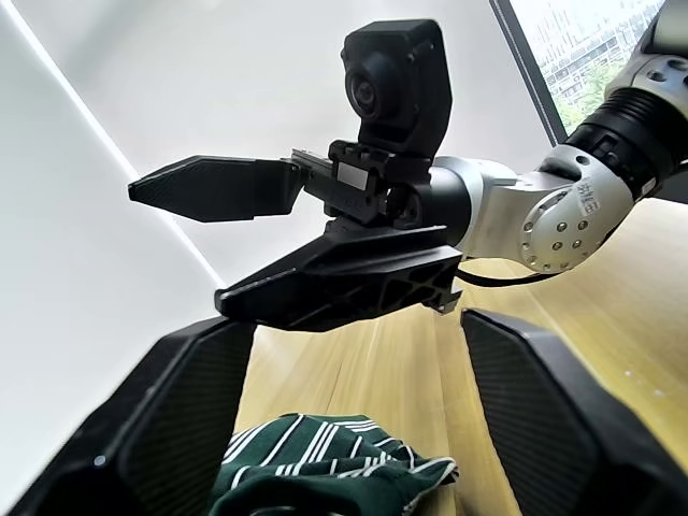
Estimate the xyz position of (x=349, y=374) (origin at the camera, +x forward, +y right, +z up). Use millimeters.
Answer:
(360, 0, -104)

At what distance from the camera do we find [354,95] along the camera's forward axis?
5.62 inches

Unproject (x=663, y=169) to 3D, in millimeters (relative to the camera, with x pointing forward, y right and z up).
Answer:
(192, 188, 67)

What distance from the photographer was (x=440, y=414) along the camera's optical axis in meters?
0.239

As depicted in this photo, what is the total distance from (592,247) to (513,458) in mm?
188

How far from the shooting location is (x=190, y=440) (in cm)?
6.4

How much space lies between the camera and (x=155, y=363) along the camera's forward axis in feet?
0.210

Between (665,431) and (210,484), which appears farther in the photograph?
(665,431)

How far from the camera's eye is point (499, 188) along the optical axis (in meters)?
0.184

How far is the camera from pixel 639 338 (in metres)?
0.212

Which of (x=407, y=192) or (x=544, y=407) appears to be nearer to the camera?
(x=544, y=407)

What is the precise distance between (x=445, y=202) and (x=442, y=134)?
0.035 m

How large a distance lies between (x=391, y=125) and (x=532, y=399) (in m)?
0.119

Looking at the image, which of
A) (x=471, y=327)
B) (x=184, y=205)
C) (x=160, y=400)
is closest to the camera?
(x=160, y=400)

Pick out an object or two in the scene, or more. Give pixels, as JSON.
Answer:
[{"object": "cloth", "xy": [323, 472]}]

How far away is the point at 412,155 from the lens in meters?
0.143

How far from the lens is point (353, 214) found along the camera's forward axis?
0.156m
